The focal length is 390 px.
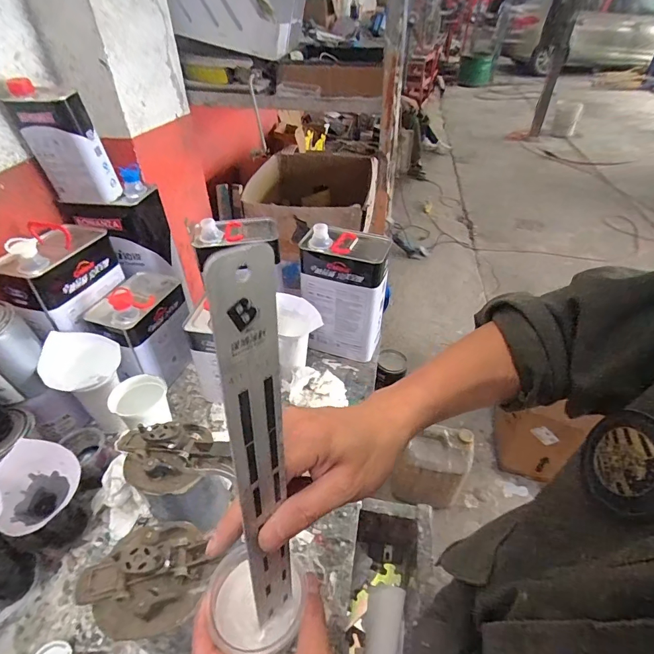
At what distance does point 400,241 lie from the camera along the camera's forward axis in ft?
8.828

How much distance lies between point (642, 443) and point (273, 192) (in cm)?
147.0

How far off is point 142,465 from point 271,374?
0.412m

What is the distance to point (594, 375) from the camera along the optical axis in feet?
1.050

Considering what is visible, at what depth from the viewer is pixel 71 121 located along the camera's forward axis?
64.7 centimetres

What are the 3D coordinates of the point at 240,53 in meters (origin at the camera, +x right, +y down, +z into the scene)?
(-0.211, -0.667, 0.958)

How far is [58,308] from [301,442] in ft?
2.040

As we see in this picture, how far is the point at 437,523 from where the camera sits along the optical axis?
1408 mm

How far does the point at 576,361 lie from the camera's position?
1.071 ft

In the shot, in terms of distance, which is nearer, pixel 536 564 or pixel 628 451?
pixel 628 451

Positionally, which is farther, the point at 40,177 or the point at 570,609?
the point at 40,177

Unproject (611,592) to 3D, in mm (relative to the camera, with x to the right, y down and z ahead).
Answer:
(158, 147, 218)

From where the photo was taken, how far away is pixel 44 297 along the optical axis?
654mm

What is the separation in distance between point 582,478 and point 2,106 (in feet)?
3.034

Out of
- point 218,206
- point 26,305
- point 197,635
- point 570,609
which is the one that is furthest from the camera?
point 218,206

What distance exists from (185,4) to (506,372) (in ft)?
3.579

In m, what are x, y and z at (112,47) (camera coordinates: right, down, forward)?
(-0.387, -0.504, 0.707)

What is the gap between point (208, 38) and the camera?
973mm

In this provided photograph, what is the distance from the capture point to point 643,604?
0.202 meters

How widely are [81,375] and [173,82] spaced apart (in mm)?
689

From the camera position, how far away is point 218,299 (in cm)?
15.2

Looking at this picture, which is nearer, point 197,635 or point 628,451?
point 628,451

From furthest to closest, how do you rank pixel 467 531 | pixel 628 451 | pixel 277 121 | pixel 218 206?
pixel 277 121 → pixel 467 531 → pixel 218 206 → pixel 628 451
